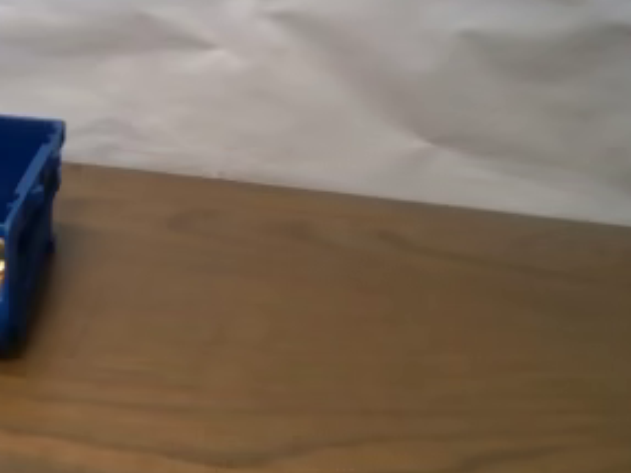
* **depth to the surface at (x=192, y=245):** 510 mm
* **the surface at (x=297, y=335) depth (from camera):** 436 mm
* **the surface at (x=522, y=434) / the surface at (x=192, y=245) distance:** 243 mm
